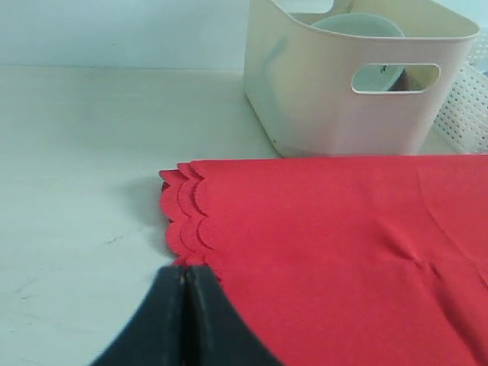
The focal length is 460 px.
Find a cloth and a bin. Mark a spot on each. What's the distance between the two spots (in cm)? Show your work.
Cloth: at (338, 254), depth ≈ 37.0 cm
Bin: at (328, 103), depth ≈ 42.2 cm
Gap across the image ≈ 12.8 cm
Depth gap = 42.2 - 37.0 = 5.2 cm
Distance = sqrt(gap across the image^2 + depth gap^2) = sqrt(12.8^2 + 5.2^2) = 13.8 cm
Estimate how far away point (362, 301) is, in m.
0.334
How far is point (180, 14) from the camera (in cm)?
62.2
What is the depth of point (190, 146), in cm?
50.0
